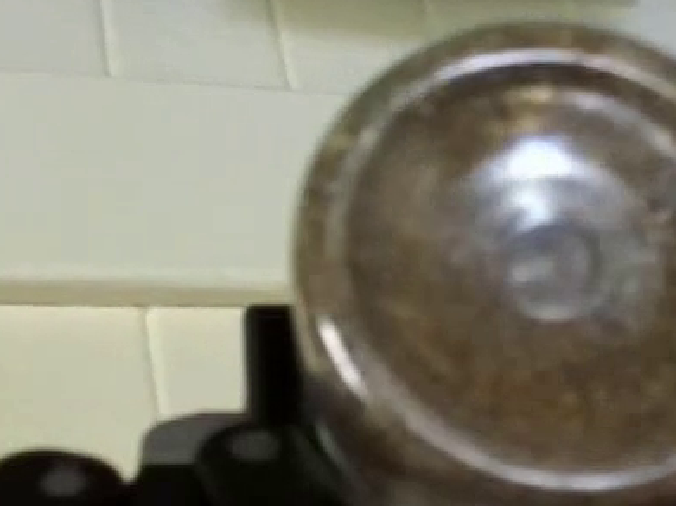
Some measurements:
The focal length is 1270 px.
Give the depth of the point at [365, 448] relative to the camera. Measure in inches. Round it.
approximately 4 inches

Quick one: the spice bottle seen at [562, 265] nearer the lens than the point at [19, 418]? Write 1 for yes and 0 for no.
1

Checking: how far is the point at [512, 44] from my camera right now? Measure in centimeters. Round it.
approximately 12 centimeters

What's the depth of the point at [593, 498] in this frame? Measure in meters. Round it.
approximately 0.11 meters

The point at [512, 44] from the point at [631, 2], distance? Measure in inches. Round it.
approximately 23 inches

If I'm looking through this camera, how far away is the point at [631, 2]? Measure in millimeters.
approximately 692 millimeters

